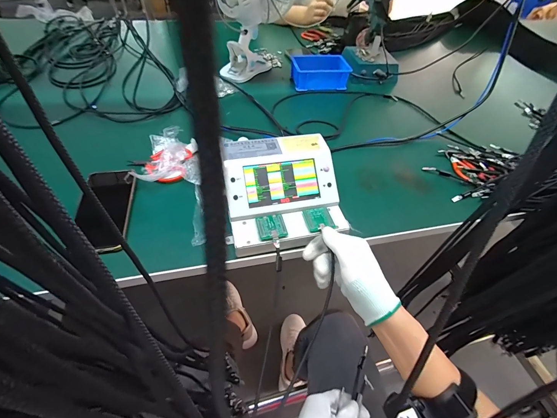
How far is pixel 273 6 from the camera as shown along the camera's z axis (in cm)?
66.4

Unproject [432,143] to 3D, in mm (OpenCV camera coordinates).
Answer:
(328, -139, 587)

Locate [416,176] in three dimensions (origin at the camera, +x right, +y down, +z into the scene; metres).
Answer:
(0.265, -0.063, 0.533)

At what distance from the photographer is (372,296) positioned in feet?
1.072

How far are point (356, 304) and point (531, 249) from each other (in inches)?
15.04

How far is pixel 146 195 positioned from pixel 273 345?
0.840m

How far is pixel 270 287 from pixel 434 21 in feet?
4.093

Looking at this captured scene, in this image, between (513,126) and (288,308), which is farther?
(288,308)

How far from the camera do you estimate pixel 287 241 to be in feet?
1.254

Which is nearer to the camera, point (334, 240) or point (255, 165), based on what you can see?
point (334, 240)

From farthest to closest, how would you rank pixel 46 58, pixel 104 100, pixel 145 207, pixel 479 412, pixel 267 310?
pixel 267 310 → pixel 46 58 → pixel 104 100 → pixel 145 207 → pixel 479 412

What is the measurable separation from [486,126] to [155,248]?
91.7cm

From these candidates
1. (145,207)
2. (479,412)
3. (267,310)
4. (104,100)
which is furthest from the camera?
(267,310)

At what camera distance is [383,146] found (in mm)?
590

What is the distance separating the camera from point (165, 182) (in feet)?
1.576

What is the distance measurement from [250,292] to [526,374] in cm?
93.7

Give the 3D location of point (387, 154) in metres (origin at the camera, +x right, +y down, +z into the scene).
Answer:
(0.224, -0.112, 0.570)

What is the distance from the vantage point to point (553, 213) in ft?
1.441

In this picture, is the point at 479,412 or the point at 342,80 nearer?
the point at 479,412

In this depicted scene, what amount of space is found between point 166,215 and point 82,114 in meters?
0.316

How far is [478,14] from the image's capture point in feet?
3.422

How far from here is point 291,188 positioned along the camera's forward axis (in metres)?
0.420

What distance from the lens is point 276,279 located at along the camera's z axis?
3.759ft
